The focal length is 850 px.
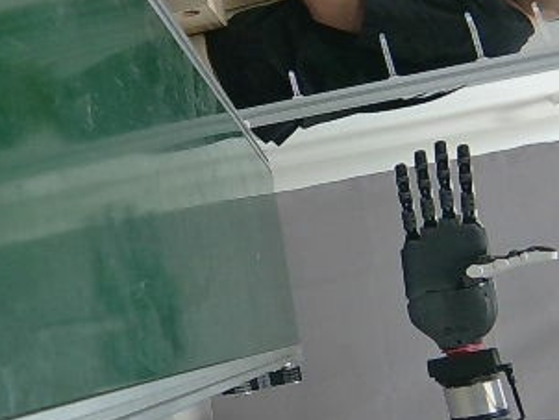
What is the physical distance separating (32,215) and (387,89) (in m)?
1.254

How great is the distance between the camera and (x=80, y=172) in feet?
1.170

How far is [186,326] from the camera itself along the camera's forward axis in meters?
0.520

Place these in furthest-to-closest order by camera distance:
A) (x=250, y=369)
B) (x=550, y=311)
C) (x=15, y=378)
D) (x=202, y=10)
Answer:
(x=202, y=10) → (x=550, y=311) → (x=250, y=369) → (x=15, y=378)

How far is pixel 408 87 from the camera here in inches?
59.26

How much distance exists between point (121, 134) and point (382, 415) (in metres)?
1.090

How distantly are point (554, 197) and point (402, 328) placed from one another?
0.323 metres

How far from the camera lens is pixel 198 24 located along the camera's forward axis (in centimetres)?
173.2

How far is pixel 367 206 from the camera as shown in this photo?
1.477 m

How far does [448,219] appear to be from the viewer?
1.146 metres

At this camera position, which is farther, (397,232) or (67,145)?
(397,232)

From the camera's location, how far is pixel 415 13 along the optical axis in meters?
1.611

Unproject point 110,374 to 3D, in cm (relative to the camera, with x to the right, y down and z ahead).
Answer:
(-7.1, 6.9, 35.2)

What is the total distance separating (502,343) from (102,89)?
3.767 feet

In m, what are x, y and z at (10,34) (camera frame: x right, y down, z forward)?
(-0.098, -0.064, 0.300)

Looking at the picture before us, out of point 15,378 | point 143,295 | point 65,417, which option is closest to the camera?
point 15,378

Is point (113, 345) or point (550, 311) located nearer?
point (113, 345)

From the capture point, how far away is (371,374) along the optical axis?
1.439m

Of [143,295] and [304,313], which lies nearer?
[143,295]

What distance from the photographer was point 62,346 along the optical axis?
303mm

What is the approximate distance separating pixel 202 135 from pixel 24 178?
43.3 centimetres

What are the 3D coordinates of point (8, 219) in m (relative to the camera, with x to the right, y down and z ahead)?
(-0.088, 0.003, 0.270)

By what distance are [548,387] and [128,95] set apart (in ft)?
3.711
